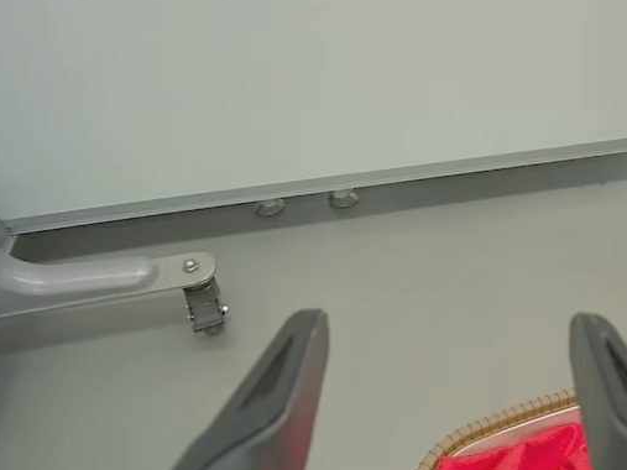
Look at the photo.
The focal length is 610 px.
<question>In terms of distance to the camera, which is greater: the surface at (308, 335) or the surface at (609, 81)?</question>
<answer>the surface at (609, 81)</answer>
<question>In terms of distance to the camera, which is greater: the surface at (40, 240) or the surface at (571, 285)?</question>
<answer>the surface at (40, 240)</answer>
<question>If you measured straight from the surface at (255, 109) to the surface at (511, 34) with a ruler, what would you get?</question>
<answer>approx. 0.275 metres</answer>
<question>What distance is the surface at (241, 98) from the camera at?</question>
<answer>approx. 0.649 metres</answer>
